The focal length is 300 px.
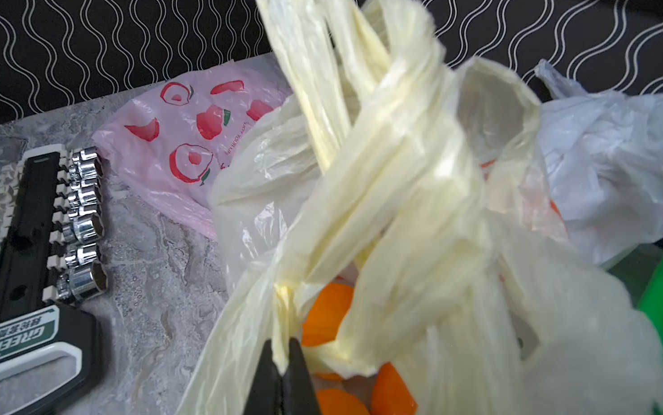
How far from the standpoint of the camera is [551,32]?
480 mm

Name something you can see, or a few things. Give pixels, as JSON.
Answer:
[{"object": "twisted handle", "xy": [377, 202]}]

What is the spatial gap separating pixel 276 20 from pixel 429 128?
5.9cm

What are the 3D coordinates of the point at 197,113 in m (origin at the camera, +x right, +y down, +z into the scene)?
(-0.217, -0.141, 0.451)

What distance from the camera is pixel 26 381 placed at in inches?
8.40

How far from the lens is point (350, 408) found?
0.185 m

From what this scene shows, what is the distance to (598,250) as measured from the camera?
0.323 meters

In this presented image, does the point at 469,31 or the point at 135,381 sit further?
the point at 469,31

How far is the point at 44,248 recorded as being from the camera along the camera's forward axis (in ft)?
0.880

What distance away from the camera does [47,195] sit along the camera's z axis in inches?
12.08

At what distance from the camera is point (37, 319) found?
0.228 meters

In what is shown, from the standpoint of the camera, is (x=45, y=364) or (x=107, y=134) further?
(x=107, y=134)

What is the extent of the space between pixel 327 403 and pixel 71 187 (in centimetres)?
40.8

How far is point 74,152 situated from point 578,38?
0.715 metres

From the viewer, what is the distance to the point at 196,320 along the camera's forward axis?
278 millimetres

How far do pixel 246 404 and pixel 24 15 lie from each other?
0.628m

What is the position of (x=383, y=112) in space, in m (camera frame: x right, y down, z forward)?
(0.013, -0.023, 0.080)

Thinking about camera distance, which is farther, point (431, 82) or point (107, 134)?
point (107, 134)
